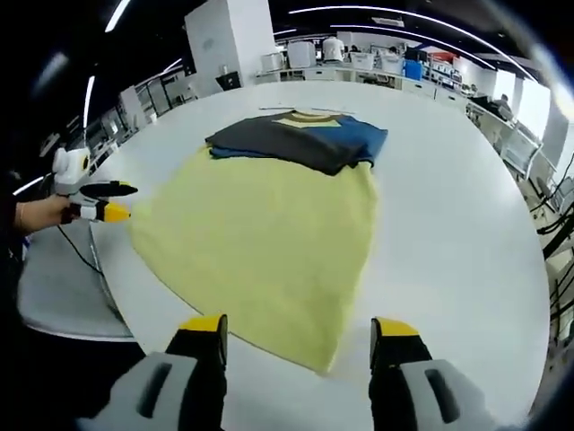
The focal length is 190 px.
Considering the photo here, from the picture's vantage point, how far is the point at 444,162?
234 mm

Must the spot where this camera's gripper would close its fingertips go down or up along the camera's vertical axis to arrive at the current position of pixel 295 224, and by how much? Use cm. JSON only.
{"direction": "up", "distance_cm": 6.1}

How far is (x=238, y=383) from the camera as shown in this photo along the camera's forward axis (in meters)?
0.098

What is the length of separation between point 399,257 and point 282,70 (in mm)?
2673

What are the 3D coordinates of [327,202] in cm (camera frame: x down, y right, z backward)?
(-2.9, 3.4, -19.8)

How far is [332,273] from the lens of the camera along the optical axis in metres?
0.148

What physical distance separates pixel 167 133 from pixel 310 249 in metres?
0.780

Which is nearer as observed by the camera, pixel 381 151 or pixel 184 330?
pixel 184 330

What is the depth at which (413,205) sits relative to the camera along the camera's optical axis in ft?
0.603

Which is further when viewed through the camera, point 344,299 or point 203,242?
point 203,242

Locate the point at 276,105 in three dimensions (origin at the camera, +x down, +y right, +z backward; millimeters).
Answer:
(-380, -60, -487)

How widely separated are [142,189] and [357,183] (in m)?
0.403

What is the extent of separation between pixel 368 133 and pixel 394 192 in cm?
15.5

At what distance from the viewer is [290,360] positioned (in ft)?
0.358

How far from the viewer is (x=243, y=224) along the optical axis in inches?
7.54

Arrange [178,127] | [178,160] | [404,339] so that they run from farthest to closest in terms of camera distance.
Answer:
[178,127] → [178,160] → [404,339]

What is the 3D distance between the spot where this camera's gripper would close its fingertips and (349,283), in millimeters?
36

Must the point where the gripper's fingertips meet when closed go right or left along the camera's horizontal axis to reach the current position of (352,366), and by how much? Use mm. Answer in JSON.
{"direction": "right", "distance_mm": 27}

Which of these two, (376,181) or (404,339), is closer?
(404,339)

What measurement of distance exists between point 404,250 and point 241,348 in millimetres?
160

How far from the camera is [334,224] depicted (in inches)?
7.04

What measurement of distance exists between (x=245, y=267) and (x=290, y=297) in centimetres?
4.9

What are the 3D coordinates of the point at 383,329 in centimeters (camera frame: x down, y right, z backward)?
(5.3, 4.7, -8.3)

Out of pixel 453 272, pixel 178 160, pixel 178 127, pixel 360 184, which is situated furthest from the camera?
pixel 178 127

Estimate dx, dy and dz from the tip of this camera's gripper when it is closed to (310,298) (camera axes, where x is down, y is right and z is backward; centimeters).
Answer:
(-0.3, 0.0, -0.9)

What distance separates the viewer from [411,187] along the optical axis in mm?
202

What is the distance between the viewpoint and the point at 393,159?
0.242 m
